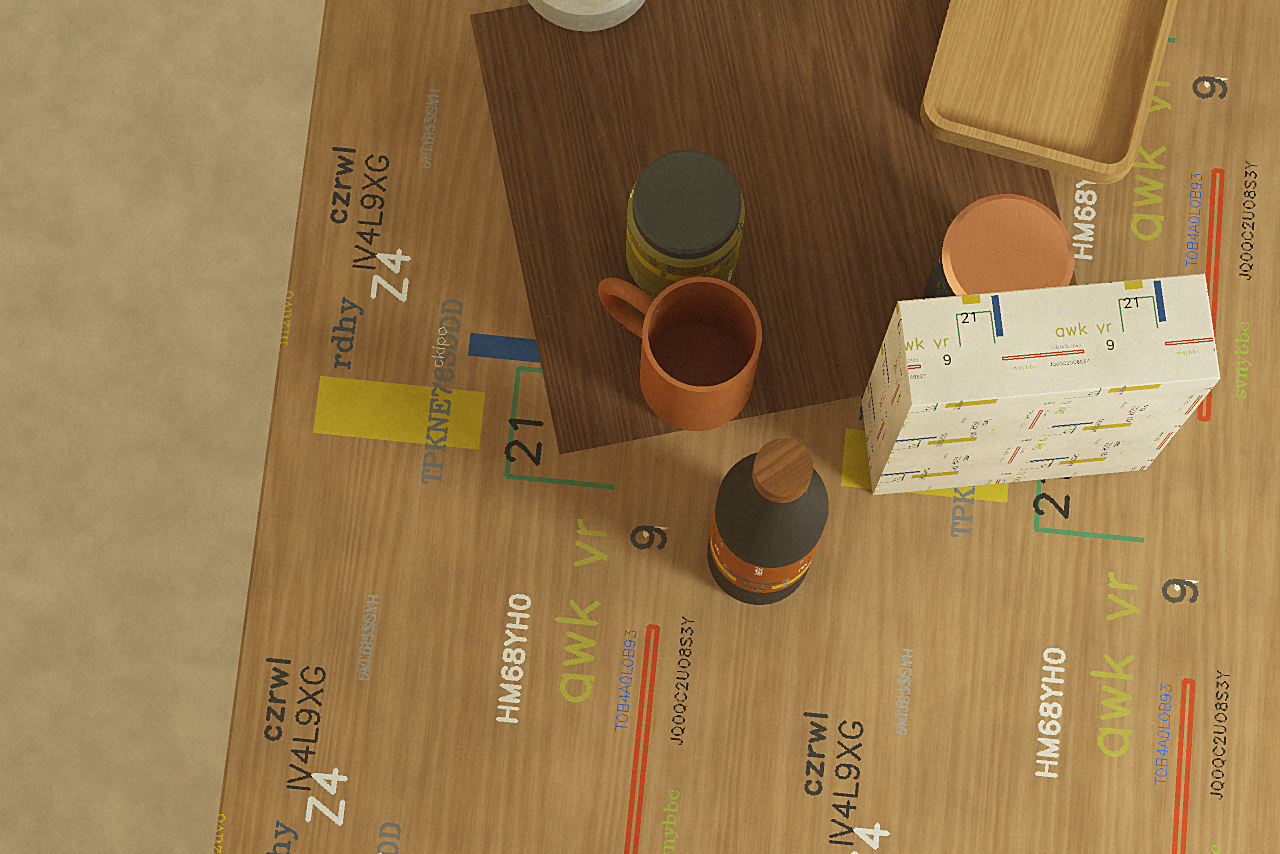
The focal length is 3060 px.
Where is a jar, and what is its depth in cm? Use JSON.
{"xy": [683, 221], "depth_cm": 170.5}
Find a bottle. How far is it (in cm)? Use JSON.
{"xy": [767, 523], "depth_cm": 159.9}
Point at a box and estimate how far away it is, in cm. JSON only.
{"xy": [1036, 382], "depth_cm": 157.2}
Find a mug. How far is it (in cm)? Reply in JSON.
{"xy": [691, 347], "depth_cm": 179.4}
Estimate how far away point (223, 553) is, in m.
2.612
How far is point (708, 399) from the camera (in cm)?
171.2
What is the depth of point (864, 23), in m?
1.847
